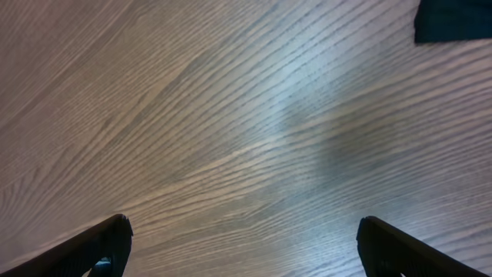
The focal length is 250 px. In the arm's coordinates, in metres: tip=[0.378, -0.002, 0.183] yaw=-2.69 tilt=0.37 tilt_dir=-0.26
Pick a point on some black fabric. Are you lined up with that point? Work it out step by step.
Black fabric: pixel (451, 20)
Spot straight below the gripper: (293, 137)
Gap right in the picture ≈ 0.130 m
Gap up in the picture ≈ 0.112 m
Picture right, in the arm's axes = (cos(yaw), sin(yaw)) = (cos(-2.69), sin(-2.69)) = (-0.900, -0.436)
Picture up, in the arm's axes = (-sin(yaw), cos(yaw)) = (0.436, -0.900)
Move = gap right × picture right + gap up × picture up = 0.130 × (-0.900, -0.436) + 0.112 × (0.436, -0.900) = (-0.068, -0.157) m
New position = tip + move = (0.378, -0.002) + (-0.068, -0.157) = (0.310, -0.159) m
Length of the move = √((-0.068)² + (-0.157)²) = 0.171 m
Lined up (within 0.02 m)? 0.171 ≥ 0.02, so no
